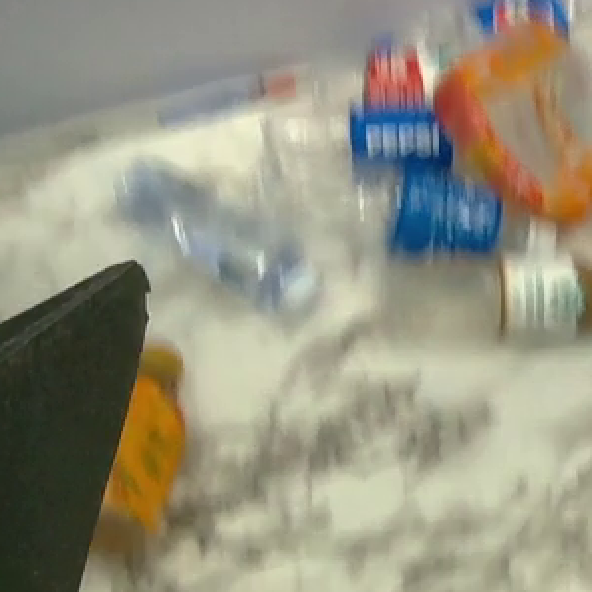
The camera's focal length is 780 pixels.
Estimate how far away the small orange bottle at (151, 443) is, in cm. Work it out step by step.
Actual size ≈ 11.7 cm
Opposite edges: (122, 556), (176, 353)
Size in pixels = √((176 − 122)² + (556 − 353)²) = 210 px
Distance from the camera = focal length × actual size ÷ size in pixels = 780 × 11.7 ÷ 210 = 43.5 cm
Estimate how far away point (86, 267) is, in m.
0.565
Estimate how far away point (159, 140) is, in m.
0.643
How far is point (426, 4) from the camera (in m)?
0.696
